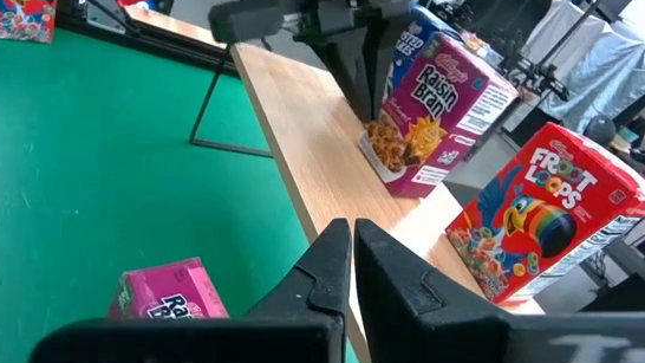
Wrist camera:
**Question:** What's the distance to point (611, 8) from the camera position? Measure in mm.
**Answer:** Its depth is about 3895 millimetres.

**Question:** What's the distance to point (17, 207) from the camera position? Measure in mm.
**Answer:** Its depth is about 311 millimetres.

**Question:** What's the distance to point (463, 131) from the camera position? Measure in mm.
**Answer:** Its depth is about 298 millimetres.

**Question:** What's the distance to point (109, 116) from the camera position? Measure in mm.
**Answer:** Its depth is about 447 millimetres.

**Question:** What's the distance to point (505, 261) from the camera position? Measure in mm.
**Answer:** Its depth is about 276 millimetres.

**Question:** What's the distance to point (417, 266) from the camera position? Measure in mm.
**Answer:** Its depth is about 76 millimetres.

